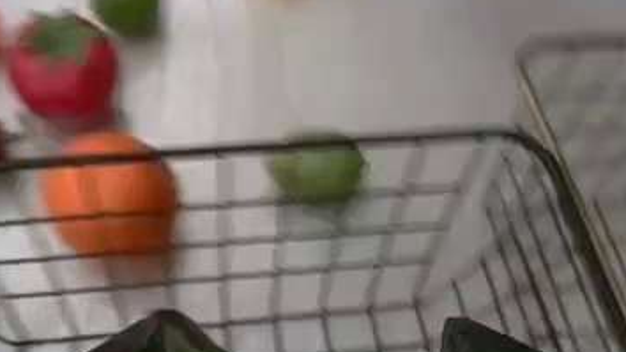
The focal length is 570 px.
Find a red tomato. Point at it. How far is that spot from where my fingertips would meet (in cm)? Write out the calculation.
Where the fingertips would meet: pixel (304, 348), depth ≈ 11.0 cm
Red tomato: pixel (62, 66), depth ≈ 33.3 cm
Ahead = object depth − fingertip depth = 33.3 − 11.0 = 22.3 cm
Right of the fingertips ≈ -12.0 cm
Down from the fingertips ≈ -12.5 cm
Total distance = √(ahead² + right² + down²) = √(22.3² + (-12.0)² + (-12.5)²) = 28.2 cm
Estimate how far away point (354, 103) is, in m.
0.407
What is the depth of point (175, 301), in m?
0.331
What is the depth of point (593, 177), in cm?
38.9
